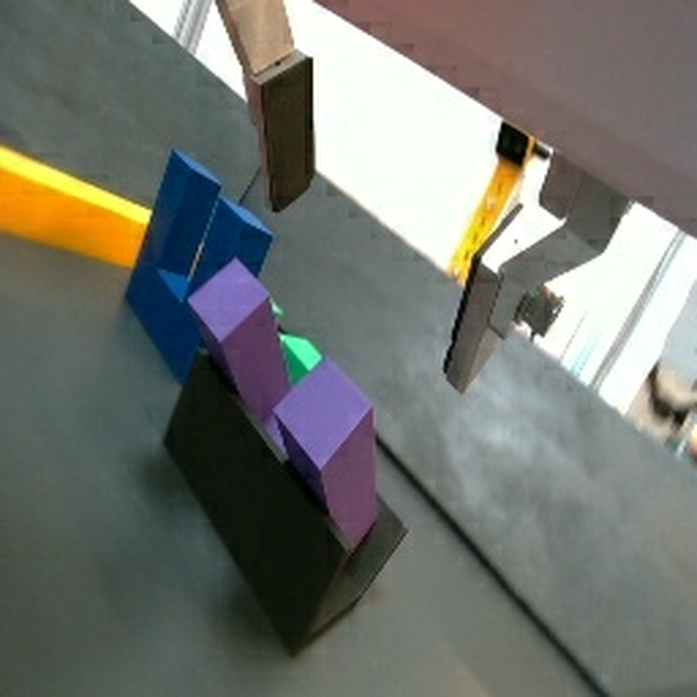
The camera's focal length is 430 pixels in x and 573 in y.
How far off is the surface at x=303, y=88 from whoever took this picture (cm)? Answer in JSON. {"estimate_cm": 14.3}
What's the distance to the surface at x=55, y=597 from the camera position (cm)? Answer in JSON. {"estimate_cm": 15.1}
Compute the depth of the surface at x=328, y=34 in camera coordinates. I need it in cm. Answer in JSON. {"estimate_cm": 75.3}
What's the depth of the surface at x=466, y=309 in this frame (cm)? Answer in JSON. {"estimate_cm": 11.1}
